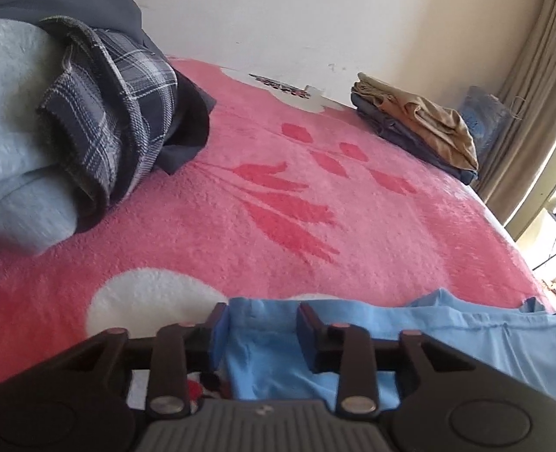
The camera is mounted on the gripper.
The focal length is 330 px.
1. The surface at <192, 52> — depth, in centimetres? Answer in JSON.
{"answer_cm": 115.5}
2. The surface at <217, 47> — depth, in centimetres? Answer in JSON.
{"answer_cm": 115.8}
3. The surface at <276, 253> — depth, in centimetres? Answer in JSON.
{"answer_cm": 22.6}
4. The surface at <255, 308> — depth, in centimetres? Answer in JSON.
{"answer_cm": 15.8}
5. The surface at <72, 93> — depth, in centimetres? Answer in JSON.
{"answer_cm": 9.7}
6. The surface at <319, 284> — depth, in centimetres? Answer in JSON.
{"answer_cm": 21.9}
